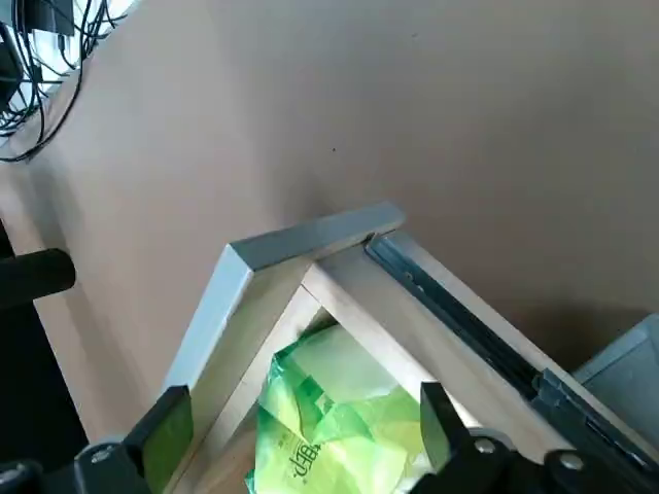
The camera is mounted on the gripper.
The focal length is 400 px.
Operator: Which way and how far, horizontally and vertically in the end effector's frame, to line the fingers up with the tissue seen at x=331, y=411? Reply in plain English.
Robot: It's 0.009 m to the right and 0.023 m down in the gripper's frame.
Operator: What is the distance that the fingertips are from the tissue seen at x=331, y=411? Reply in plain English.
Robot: My estimate: 0.034 m.
